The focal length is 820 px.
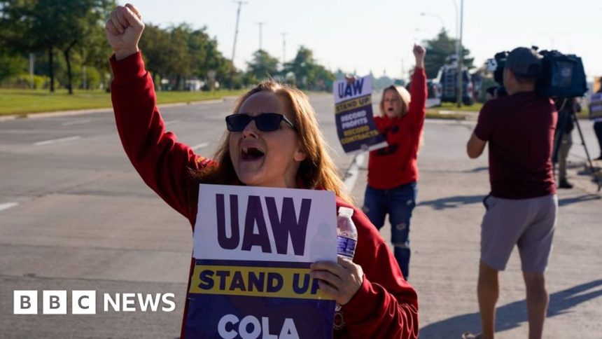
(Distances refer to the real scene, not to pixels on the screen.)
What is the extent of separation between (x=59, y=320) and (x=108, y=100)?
49.7 metres

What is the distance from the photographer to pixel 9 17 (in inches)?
2655

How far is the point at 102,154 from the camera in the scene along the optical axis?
18.2 m

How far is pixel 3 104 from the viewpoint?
40.2 metres

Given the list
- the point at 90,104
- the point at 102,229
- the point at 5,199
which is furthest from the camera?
the point at 90,104

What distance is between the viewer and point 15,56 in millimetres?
71938

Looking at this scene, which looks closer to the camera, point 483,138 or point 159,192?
point 159,192

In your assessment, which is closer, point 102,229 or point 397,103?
point 397,103

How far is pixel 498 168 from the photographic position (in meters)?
5.14

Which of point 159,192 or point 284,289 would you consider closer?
point 284,289

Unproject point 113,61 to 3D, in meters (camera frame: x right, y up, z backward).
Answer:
(-0.68, 0.39, -2.97)

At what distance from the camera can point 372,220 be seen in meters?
6.70

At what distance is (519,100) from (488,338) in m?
1.56

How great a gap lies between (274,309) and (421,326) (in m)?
3.64

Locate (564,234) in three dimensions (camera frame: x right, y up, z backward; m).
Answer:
(3.13, -0.77, -9.76)

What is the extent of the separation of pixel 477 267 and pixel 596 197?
584cm

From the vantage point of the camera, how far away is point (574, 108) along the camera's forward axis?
13.5 meters

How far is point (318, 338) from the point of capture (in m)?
2.49

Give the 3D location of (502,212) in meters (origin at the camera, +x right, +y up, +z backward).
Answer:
(1.25, -0.27, -5.10)

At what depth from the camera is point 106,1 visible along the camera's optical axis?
225 ft

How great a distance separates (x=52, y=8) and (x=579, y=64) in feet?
212

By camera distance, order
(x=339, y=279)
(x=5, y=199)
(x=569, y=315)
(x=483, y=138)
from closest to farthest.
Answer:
(x=339, y=279)
(x=483, y=138)
(x=569, y=315)
(x=5, y=199)

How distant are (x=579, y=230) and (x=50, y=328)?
673 centimetres
